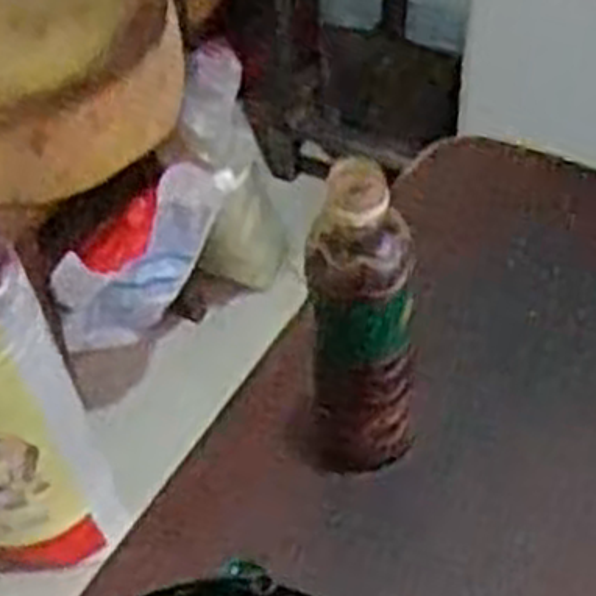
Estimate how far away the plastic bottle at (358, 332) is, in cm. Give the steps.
Edges: (358, 157), (358, 471)
True size ≈ 17.7 cm
Size in the image = 471 − 157 = 314 px
Focal length ≈ 1240 px
Depth = focal length × true size / size in the image = 1240 × 17.7 / 314 = 69.9 cm
